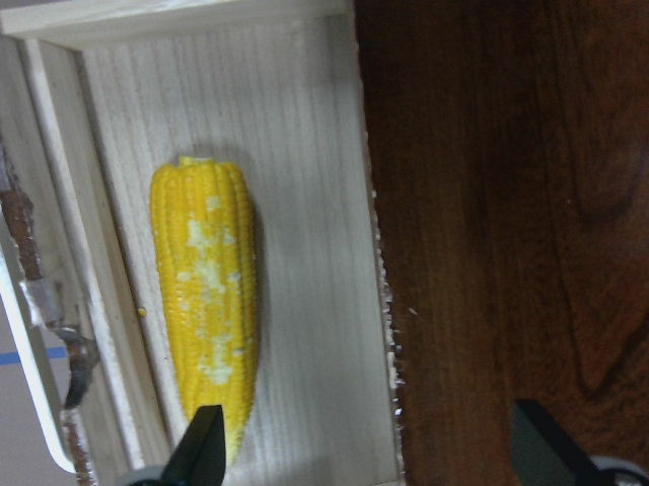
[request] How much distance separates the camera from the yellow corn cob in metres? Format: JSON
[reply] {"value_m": 0.23}
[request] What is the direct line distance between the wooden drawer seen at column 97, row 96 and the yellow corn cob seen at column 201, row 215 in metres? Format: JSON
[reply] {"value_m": 0.10}
